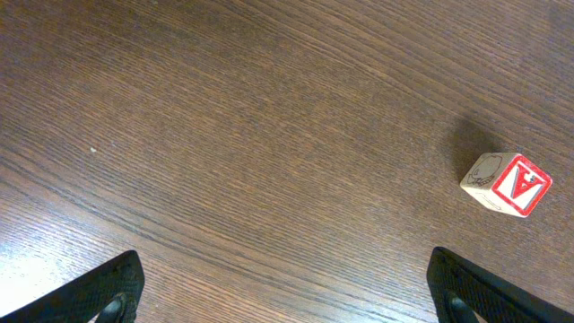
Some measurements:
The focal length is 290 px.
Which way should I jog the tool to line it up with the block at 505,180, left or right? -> From what I can see, right.
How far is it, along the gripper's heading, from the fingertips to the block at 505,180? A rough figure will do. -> Around 8 centimeters forward.
